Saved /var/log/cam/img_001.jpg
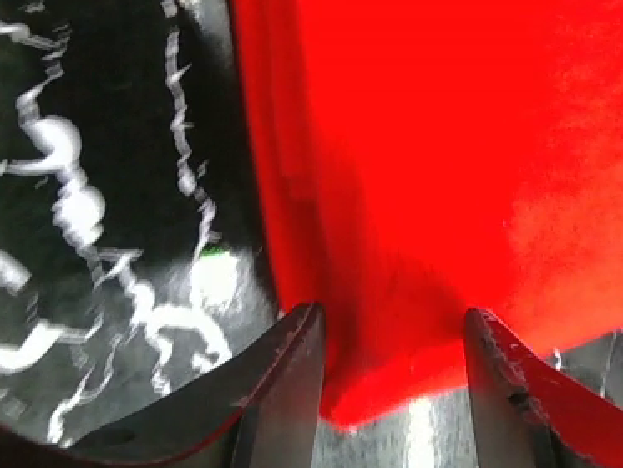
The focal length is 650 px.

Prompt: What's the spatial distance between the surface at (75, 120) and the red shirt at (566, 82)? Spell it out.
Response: Eleven centimetres.

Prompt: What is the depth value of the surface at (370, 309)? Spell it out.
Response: Fifteen centimetres.

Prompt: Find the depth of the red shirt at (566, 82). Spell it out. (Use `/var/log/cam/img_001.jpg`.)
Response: Fifteen centimetres.

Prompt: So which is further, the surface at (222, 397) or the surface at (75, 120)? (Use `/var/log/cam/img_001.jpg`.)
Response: The surface at (75, 120).

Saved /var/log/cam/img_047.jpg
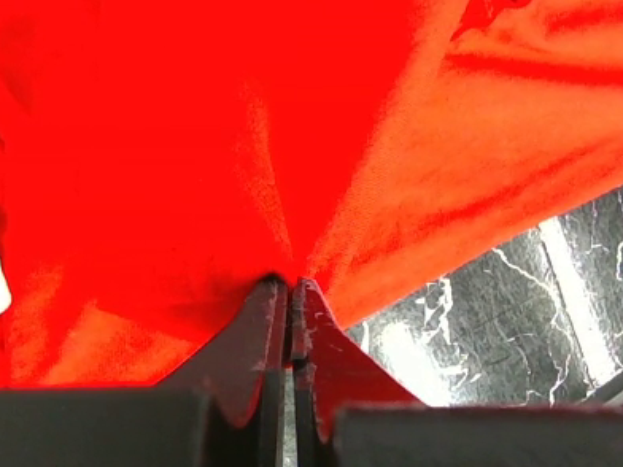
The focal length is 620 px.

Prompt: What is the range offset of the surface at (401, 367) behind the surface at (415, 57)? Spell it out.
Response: Ten centimetres.

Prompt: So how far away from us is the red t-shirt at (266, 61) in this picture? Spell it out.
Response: Twenty centimetres.

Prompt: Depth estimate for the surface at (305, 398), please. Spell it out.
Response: Eight centimetres.

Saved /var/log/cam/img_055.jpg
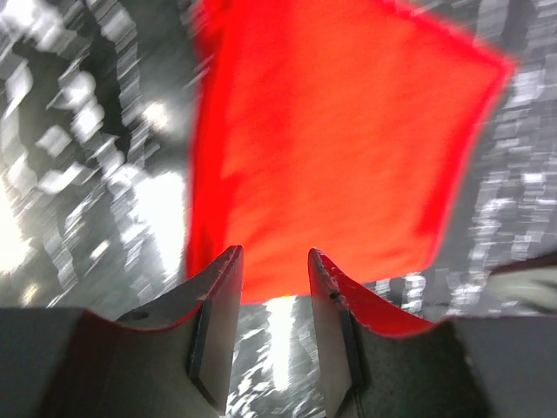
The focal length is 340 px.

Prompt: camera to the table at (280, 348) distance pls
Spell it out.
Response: Thirty-two centimetres.

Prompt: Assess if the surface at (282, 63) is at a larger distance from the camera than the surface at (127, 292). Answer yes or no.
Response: No.

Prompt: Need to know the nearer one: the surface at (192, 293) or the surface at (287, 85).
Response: The surface at (192, 293).

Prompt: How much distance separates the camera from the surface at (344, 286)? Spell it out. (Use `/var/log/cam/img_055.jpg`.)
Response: Ten centimetres.

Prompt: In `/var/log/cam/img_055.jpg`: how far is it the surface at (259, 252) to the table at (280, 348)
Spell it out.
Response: Fourteen centimetres.

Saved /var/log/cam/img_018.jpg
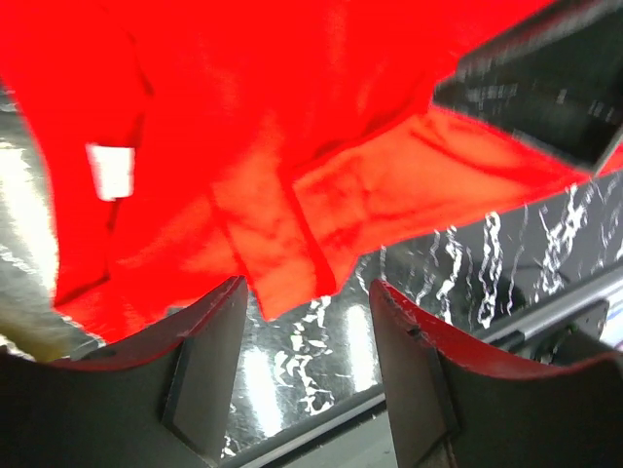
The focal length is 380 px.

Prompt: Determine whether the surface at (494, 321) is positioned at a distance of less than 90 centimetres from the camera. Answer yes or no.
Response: Yes.

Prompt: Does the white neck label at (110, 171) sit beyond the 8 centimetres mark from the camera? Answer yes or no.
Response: Yes.

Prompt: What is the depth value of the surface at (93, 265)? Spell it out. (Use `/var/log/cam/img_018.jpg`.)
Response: Twenty-one centimetres.

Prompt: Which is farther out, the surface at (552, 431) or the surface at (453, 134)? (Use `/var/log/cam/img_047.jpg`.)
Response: The surface at (453, 134).

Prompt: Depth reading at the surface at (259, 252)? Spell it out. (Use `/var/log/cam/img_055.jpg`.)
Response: Twenty-three centimetres.

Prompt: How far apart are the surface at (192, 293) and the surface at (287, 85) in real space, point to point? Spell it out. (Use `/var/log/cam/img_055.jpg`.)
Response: Fifteen centimetres.

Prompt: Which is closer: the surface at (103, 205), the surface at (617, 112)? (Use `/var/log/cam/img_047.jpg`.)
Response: The surface at (103, 205).

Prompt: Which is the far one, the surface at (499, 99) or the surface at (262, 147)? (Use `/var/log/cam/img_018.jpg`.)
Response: The surface at (262, 147).

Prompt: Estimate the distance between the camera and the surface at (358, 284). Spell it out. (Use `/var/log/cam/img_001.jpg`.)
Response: Fifteen centimetres.

